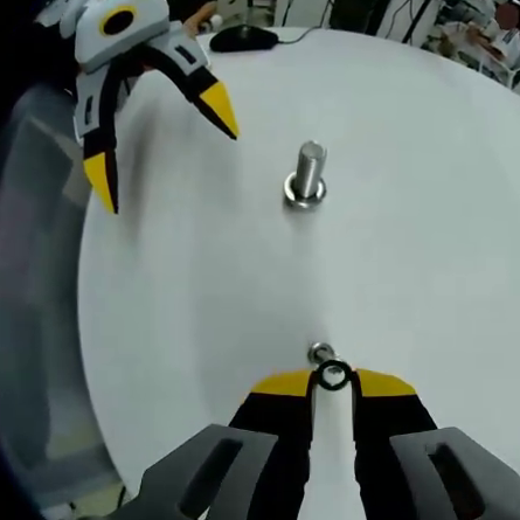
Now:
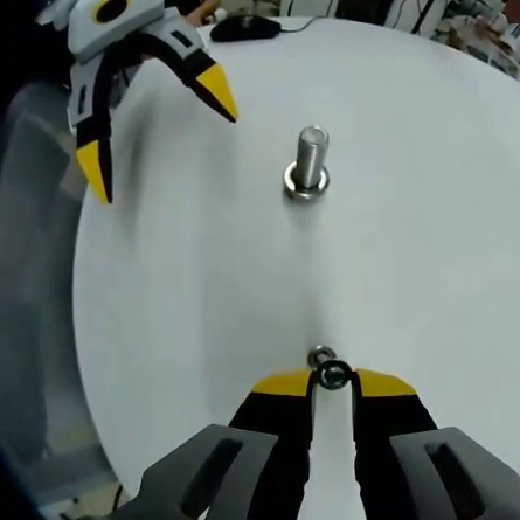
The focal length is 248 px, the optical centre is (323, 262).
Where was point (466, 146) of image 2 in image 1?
[457, 154]
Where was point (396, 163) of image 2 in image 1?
[389, 172]
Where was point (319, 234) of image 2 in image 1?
[316, 241]
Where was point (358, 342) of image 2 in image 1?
[354, 344]
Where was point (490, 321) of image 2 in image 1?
[481, 322]
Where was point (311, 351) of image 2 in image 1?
[310, 348]
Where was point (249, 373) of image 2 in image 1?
[248, 374]
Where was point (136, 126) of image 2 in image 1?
[137, 137]
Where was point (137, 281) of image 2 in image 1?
[142, 287]
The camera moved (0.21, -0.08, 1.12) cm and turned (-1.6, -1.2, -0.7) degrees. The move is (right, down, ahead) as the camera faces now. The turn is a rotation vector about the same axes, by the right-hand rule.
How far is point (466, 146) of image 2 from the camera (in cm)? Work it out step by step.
In image 1: (457, 154)
Lens distortion: too large to triangulate
Depth by eye ≈ 24.7 cm
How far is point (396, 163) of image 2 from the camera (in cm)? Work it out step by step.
In image 1: (389, 172)
Lens distortion: too large to triangulate
Depth by eye ≈ 22.0 cm
